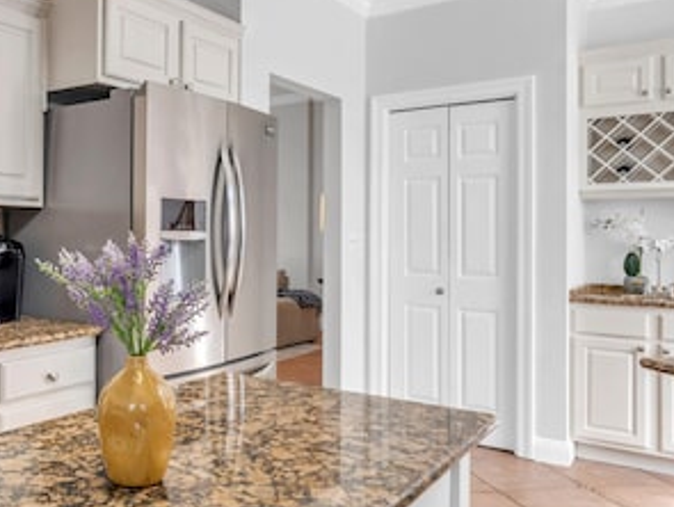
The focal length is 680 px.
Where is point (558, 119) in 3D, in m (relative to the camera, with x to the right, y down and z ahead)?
(1.19, -0.76, 4.12)

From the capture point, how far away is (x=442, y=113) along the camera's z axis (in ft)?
14.6

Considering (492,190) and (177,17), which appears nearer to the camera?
(177,17)

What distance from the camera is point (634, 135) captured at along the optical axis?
4.36 m

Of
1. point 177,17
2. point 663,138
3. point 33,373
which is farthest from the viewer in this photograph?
point 663,138

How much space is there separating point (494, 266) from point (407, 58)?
4.66 ft

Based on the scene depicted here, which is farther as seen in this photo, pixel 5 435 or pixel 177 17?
pixel 177 17

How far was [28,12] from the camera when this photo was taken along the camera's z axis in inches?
99.0

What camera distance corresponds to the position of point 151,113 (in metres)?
2.41

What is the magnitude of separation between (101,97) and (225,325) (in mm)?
1104

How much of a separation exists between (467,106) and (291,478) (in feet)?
12.0

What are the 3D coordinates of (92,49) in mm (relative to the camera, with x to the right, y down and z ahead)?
(-951, -797, 2485)

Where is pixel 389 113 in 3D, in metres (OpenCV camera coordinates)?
(0.31, -0.93, 4.58)

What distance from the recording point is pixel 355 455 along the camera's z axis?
1154 millimetres

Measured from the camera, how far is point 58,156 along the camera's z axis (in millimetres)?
2600

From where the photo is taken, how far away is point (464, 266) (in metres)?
4.43

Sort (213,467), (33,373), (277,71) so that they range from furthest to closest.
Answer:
(277,71), (33,373), (213,467)

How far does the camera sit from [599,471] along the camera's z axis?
4134mm

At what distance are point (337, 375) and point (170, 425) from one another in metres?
3.41

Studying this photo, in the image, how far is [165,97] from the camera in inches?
97.6

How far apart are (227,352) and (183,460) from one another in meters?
1.85

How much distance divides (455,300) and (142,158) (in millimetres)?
2568
